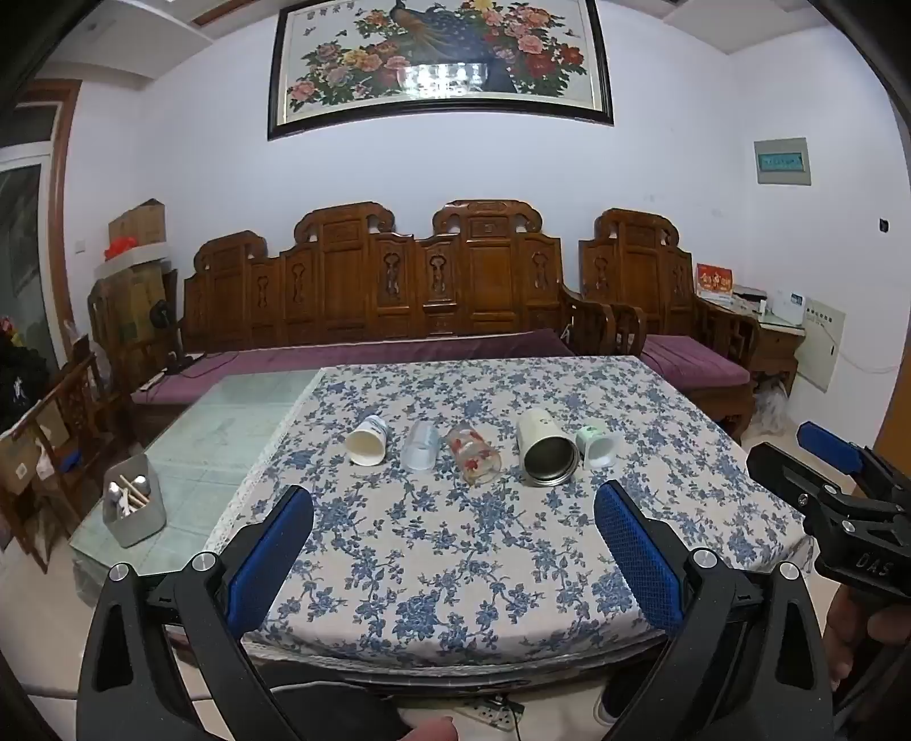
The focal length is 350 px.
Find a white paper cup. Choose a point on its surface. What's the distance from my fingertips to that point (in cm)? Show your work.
Where the fingertips would meet: at (454, 478), depth ≈ 13.1 cm
White paper cup: at (365, 446), depth ≈ 57.7 cm
Forward = object depth - fingertip depth = 57.7 - 13.1 = 44.6 cm
Right of the fingertips ≈ -15.2 cm
Down from the fingertips ≈ 6.6 cm
Distance = √(forward² + right² + down²) = √(44.6² + (-15.2)² + 6.6²) = 47.6 cm
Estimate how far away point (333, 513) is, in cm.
47.8
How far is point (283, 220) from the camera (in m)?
1.511
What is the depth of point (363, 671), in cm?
31.3
